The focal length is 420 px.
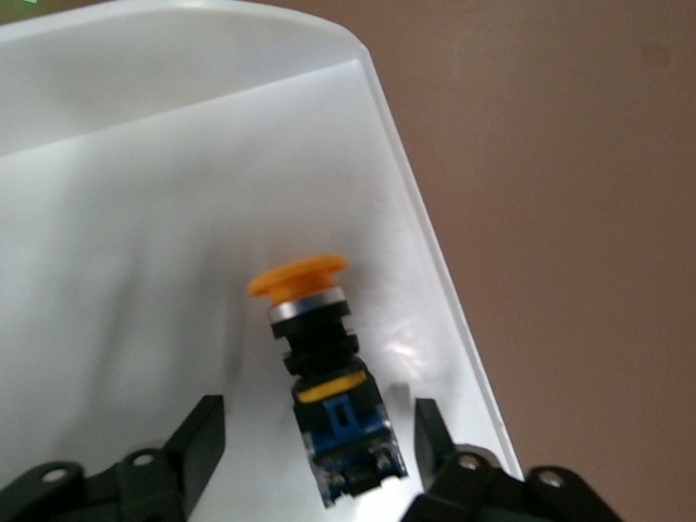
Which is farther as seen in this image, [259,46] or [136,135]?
[136,135]

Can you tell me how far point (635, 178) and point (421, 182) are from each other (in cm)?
21.1

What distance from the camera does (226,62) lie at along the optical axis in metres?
0.166

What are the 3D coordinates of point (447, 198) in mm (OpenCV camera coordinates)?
(92, -61, 400)

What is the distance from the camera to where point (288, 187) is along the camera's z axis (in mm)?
182

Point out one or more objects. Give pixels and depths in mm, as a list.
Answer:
- button [321,370]: 143 mm

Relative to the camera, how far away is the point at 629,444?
0.366 meters

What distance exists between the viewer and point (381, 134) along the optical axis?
0.613ft

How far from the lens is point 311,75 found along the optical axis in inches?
7.47

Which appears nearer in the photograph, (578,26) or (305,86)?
(305,86)

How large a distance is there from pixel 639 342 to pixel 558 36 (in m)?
0.315

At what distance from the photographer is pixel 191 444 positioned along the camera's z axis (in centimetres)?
12.3

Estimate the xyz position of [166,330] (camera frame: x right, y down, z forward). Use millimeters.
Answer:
(-76, 28, 173)

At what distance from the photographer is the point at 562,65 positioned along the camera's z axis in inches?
16.77

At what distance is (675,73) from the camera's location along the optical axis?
1.401ft

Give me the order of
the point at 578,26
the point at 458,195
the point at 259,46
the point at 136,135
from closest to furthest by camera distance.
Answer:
the point at 259,46 < the point at 136,135 < the point at 458,195 < the point at 578,26

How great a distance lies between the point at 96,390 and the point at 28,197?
0.288 feet

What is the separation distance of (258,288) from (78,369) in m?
0.087
